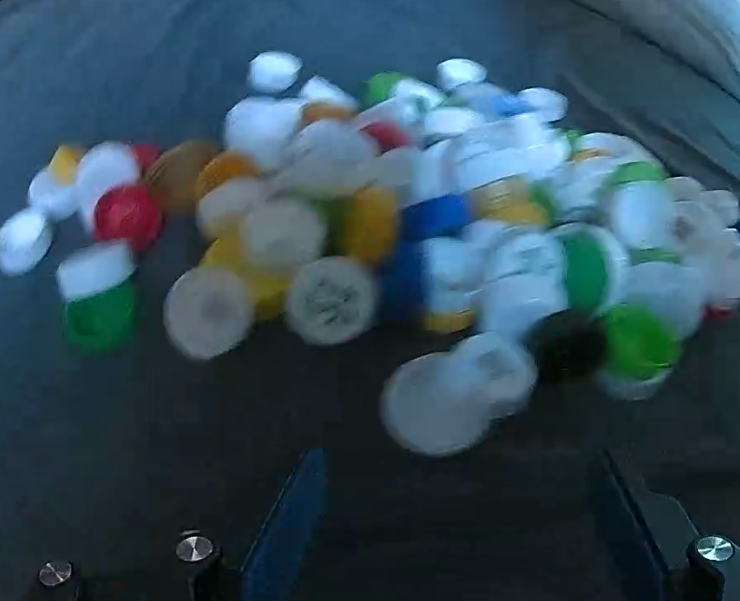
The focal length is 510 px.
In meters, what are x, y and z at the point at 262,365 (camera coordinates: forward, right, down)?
(0.172, -0.038, 0.022)

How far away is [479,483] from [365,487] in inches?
1.42

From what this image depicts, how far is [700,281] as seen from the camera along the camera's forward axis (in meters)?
0.182

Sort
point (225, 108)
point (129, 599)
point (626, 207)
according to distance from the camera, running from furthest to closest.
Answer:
point (225, 108)
point (626, 207)
point (129, 599)

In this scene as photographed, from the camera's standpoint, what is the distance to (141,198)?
194 millimetres

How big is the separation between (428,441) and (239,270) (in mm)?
92

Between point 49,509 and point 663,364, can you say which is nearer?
point 49,509

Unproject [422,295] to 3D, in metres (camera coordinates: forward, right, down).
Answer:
(0.174, 0.018, -0.002)

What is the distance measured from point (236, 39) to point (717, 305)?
0.354m

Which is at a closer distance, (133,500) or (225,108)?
(133,500)

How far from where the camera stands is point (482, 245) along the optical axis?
0.618ft

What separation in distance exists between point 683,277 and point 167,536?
20.8 centimetres

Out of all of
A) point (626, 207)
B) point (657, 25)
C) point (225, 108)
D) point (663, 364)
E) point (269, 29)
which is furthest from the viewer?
point (657, 25)

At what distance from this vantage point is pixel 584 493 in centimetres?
14.8

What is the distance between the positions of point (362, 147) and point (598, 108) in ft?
0.751

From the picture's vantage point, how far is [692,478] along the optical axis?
0.501 ft

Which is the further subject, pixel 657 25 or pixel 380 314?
pixel 657 25

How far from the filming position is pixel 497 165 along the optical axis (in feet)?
0.639

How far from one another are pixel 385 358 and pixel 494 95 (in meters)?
0.204

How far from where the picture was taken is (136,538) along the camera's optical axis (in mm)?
131

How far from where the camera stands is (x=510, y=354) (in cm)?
17.0

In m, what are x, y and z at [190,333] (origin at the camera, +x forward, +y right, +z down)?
(0.168, -0.063, 0.011)

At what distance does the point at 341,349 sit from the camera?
0.582 ft
